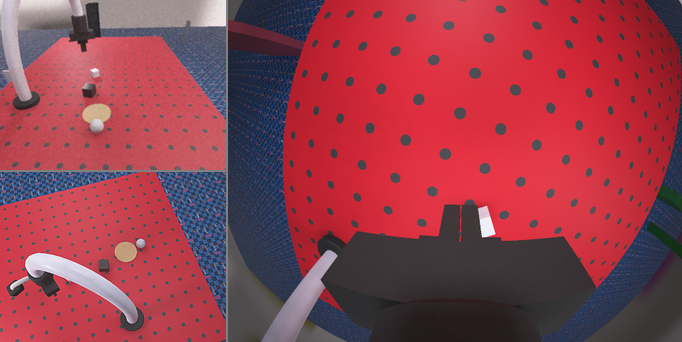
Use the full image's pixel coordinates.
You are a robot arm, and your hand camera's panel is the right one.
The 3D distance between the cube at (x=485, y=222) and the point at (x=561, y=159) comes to 142 millimeters.
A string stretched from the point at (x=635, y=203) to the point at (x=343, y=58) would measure 617 millimeters.
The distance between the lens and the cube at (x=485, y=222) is 225 millimeters.
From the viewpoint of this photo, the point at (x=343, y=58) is 194 millimeters away.
